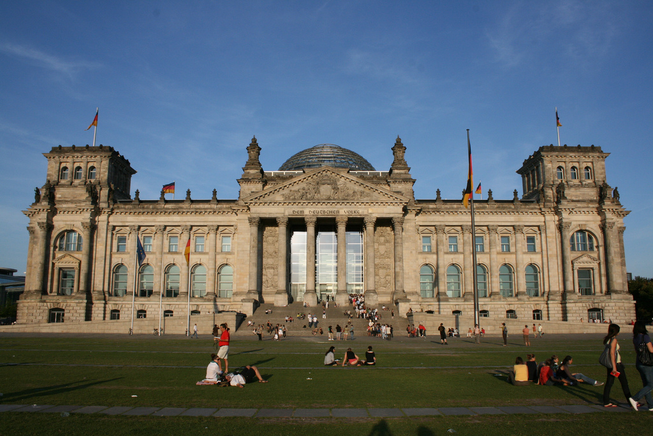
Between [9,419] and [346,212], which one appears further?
[346,212]

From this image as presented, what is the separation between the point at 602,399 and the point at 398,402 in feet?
21.3

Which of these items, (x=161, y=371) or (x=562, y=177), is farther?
(x=562, y=177)

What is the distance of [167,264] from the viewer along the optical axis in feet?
237

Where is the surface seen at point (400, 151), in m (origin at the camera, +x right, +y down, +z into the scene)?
(11.06, -9.92, 73.62)

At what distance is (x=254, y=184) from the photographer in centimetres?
7181

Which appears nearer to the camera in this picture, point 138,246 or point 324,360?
point 324,360

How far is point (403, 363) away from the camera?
26141mm

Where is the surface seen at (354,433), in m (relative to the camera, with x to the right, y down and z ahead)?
(0.65, 4.98, 11.41)

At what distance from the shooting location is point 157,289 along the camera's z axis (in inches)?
2788

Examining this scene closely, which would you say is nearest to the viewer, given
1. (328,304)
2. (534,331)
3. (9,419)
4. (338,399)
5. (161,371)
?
(9,419)

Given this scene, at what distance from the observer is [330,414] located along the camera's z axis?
43.8ft

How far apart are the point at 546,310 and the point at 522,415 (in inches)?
2453

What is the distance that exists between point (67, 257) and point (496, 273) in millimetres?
61708

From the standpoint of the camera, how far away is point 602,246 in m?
70.5

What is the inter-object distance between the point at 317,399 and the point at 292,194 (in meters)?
52.9

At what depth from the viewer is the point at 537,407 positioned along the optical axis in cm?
1436

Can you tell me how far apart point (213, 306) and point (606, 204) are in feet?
188

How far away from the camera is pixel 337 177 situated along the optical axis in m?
67.4

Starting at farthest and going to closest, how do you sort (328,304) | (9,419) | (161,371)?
(328,304), (161,371), (9,419)

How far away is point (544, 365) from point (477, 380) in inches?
100

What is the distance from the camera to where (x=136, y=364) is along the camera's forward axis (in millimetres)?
24312

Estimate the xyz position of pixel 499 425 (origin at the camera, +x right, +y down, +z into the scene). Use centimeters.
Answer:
(428, 513, 1223)
